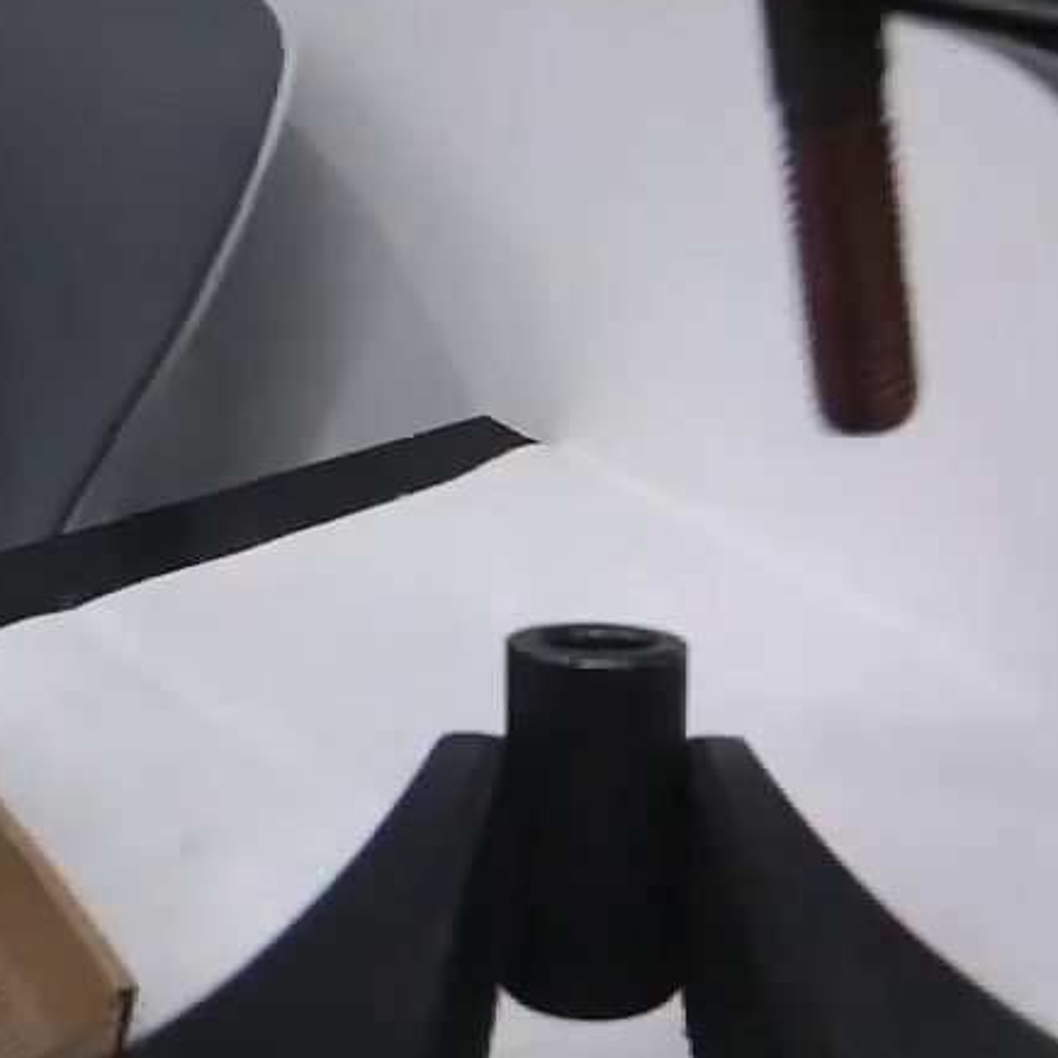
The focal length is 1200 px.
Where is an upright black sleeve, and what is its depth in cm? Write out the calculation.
Position in the image: (597, 701)
Edges: (585, 1018), (599, 624)
Apparent span = √((599 - 585)² + (1018 - 624)²) = 394 px
Actual span ≈ 3.5 cm
Distance = focal length × actual span / apparent span = 1200 × 3.5 / 394 = 10.7 cm
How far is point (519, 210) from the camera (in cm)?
82.1
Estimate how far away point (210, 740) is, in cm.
51.1
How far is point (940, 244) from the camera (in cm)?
66.3
